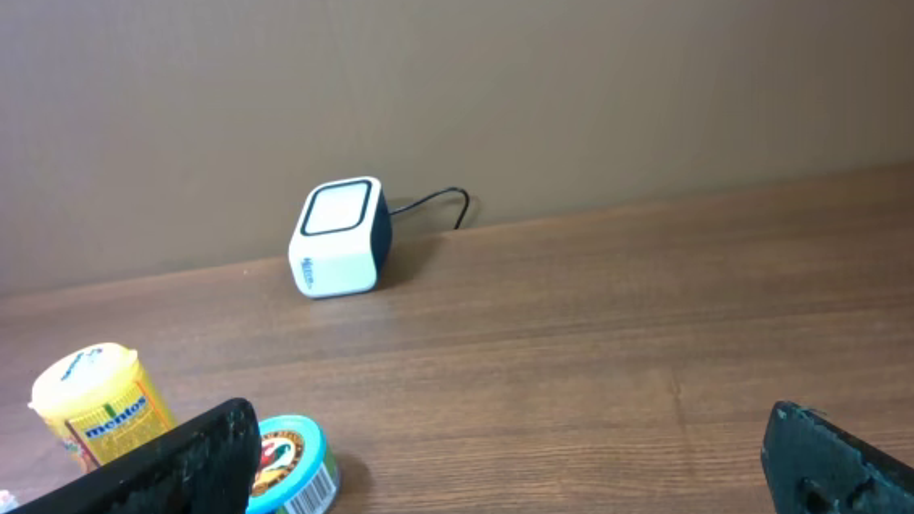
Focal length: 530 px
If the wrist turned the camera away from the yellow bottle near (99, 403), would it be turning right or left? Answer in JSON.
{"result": "right"}
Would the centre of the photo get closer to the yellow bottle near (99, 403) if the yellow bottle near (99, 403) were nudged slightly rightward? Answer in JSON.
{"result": "yes"}
